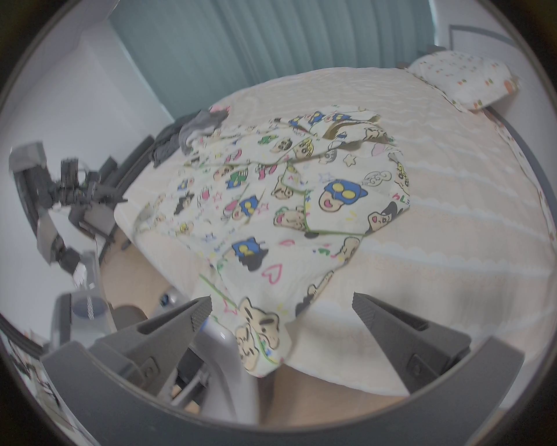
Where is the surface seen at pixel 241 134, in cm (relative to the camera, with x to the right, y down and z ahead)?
(-10.3, -25.3, 38.7)

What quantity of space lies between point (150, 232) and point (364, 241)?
44.0 cm

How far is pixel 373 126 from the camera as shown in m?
0.20

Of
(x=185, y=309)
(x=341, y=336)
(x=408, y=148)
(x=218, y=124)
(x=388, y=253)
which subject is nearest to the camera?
(x=185, y=309)

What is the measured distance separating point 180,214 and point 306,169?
0.27 m

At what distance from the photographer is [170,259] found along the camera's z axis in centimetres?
23.6

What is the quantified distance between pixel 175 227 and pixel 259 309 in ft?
0.80

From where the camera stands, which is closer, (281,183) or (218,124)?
(281,183)

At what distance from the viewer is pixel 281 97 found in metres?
0.53

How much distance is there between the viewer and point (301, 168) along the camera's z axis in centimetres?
24.3

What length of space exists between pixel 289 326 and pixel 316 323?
0.03 metres

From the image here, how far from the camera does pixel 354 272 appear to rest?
0.13 meters

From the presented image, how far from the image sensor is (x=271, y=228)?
0.18m

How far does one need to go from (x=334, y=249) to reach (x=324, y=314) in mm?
64

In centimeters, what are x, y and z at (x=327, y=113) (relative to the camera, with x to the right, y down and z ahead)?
(10.5, -23.4, 26.8)

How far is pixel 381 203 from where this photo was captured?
0.488 ft

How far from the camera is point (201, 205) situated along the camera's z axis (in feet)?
0.91

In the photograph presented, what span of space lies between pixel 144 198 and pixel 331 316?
2.314 feet

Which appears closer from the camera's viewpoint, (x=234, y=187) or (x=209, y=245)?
(x=209, y=245)

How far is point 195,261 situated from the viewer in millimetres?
208

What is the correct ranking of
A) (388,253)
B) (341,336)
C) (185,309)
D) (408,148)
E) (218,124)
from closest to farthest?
(185,309) → (341,336) → (388,253) → (408,148) → (218,124)

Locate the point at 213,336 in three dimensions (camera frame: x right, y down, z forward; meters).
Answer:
(-0.073, 0.128, 0.138)
